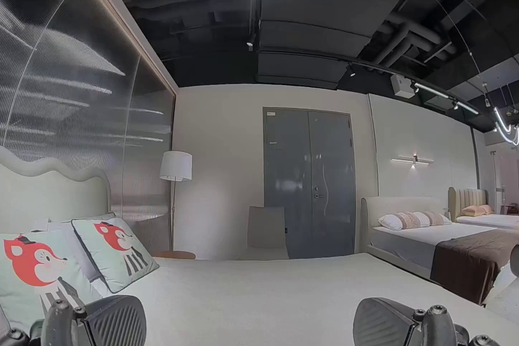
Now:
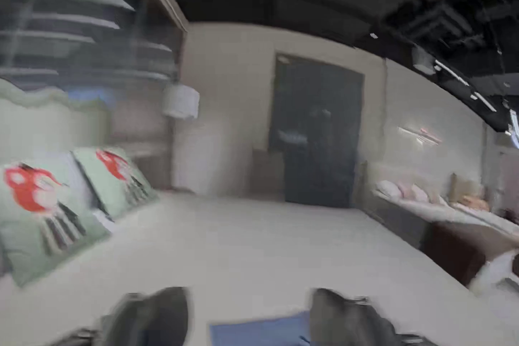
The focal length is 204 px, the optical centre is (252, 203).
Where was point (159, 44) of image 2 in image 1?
[152, 108]
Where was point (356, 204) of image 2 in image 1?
[361, 246]
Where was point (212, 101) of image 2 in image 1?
[207, 162]
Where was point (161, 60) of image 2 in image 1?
[155, 124]
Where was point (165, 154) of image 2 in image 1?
[165, 218]
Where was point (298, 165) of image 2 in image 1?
[298, 215]
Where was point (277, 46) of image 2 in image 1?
[264, 102]
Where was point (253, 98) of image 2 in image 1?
[246, 155]
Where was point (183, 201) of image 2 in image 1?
[185, 269]
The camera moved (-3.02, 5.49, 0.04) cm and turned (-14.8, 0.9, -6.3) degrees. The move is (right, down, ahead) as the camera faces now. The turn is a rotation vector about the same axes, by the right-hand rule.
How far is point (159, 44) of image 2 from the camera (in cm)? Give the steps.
Same point in image 1: (152, 108)
Lens distortion: too large to triangulate
Depth by eye ≈ 176.3 cm
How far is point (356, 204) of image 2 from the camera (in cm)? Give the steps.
Same point in image 1: (361, 246)
Lens distortion: too large to triangulate
Depth by eye ≈ 306.9 cm
